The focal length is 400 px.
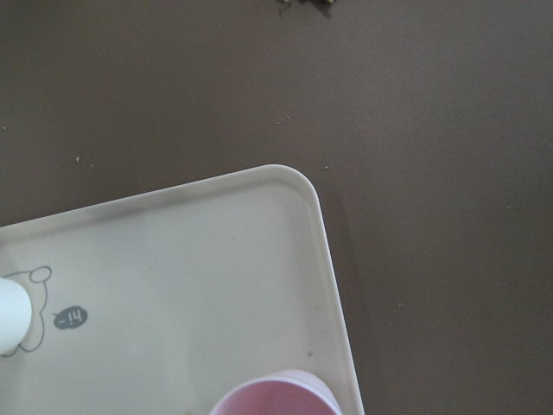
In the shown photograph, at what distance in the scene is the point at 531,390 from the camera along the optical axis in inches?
9.76

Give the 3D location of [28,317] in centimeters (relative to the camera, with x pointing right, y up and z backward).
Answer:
(-19.1, -8.5, -30.5)

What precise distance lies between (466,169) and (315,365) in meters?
0.17

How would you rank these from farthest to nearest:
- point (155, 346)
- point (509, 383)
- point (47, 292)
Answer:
point (47, 292), point (155, 346), point (509, 383)

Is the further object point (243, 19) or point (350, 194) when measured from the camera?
point (243, 19)

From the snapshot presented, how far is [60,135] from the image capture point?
343 mm

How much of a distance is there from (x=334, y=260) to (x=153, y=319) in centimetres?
13.9

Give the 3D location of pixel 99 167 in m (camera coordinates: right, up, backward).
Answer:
(-0.147, 0.032, -0.330)

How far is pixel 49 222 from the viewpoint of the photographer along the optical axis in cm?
31.9

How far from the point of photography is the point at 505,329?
0.26 metres

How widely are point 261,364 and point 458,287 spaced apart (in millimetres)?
143

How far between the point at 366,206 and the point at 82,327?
231 mm

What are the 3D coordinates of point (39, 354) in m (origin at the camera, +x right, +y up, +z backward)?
(-0.180, -0.112, -0.301)

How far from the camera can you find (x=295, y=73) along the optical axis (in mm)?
321

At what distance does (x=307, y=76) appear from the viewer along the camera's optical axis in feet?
1.05

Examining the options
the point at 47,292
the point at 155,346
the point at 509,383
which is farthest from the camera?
the point at 47,292

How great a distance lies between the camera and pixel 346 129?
30.4 centimetres

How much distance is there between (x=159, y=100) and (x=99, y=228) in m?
0.12

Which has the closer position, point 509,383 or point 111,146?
point 509,383

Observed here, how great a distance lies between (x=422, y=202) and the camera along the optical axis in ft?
0.93

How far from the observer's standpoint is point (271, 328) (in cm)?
27.9

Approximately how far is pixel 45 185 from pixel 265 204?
0.622 feet

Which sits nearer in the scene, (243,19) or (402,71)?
(402,71)
